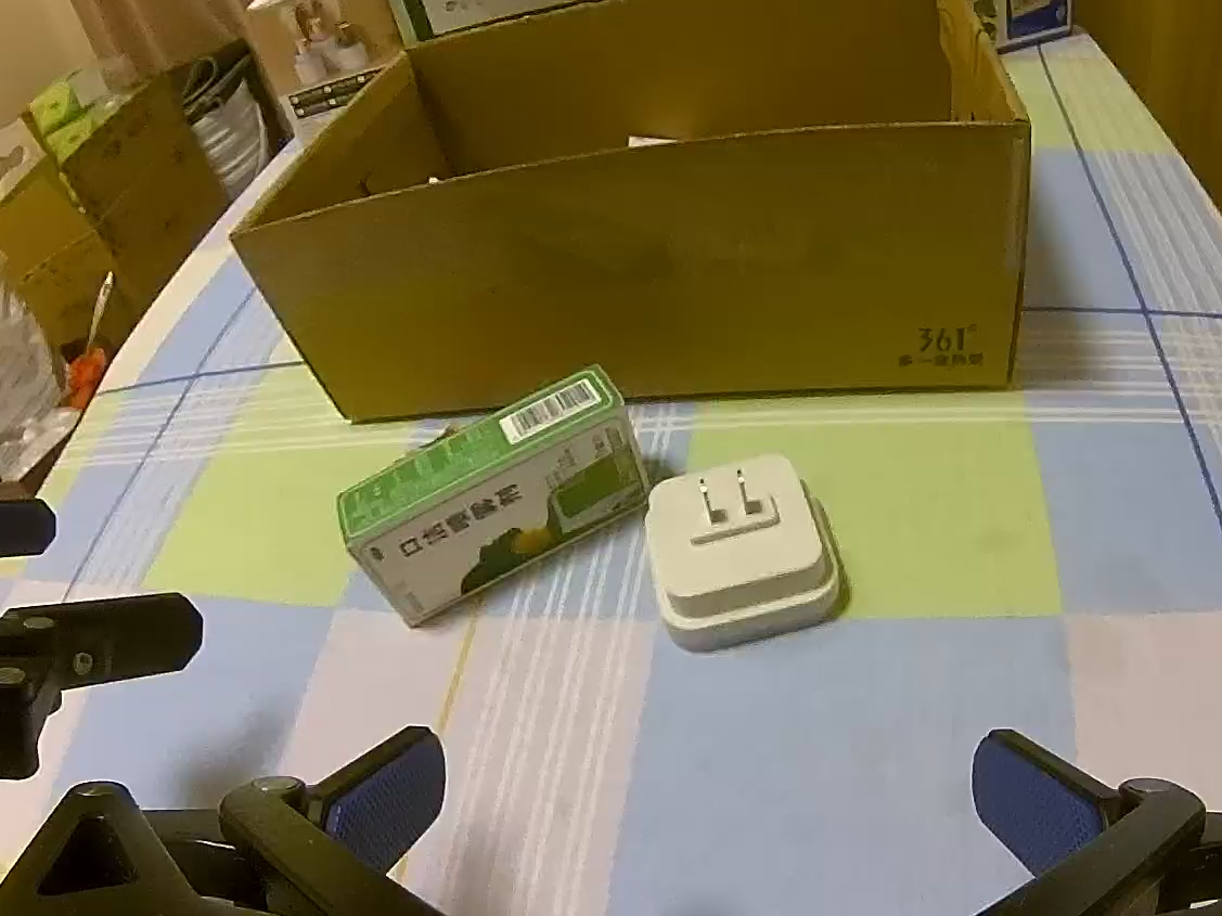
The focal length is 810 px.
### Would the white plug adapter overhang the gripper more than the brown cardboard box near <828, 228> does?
No.

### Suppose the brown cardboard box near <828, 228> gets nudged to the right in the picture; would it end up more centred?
No.

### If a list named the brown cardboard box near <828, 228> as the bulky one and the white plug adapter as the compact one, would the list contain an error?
No.

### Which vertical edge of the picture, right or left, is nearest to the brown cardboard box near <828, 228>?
Right.

